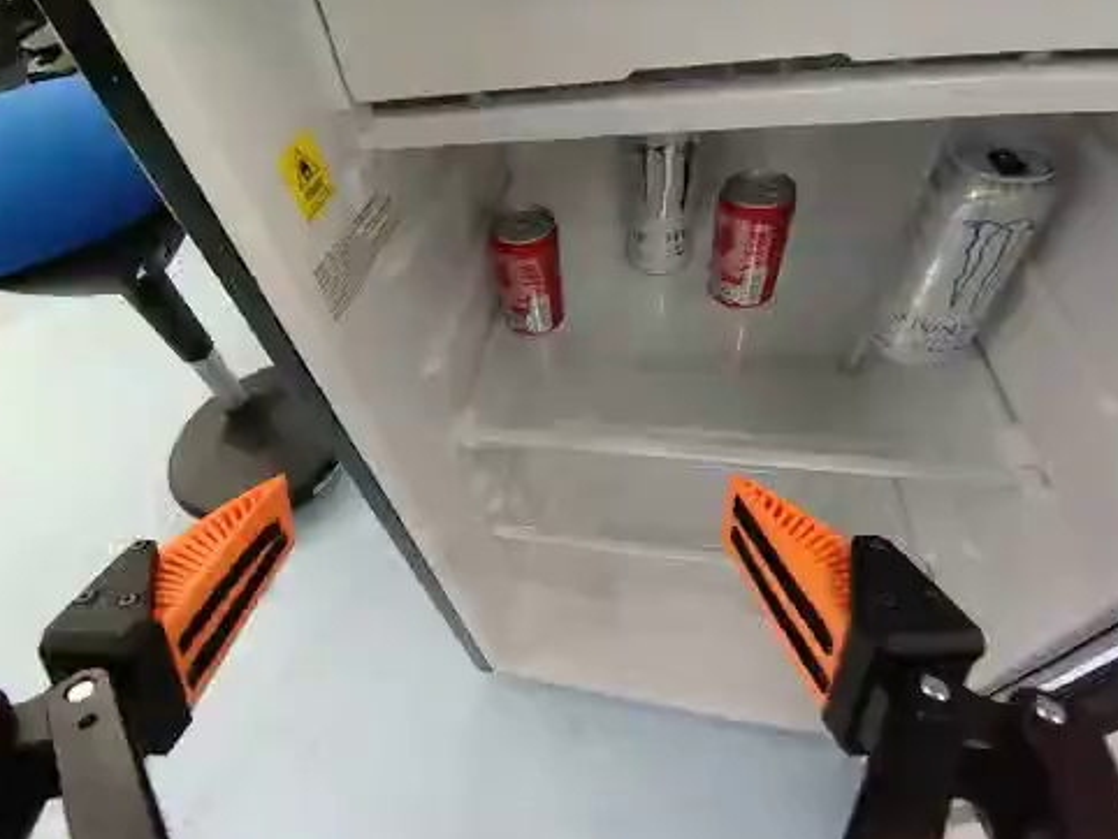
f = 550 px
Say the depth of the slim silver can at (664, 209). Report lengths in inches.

about 19 in

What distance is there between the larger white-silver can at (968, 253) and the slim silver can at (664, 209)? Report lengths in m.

about 0.21 m

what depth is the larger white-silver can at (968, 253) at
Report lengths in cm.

about 34 cm

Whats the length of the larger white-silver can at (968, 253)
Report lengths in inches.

about 6 in

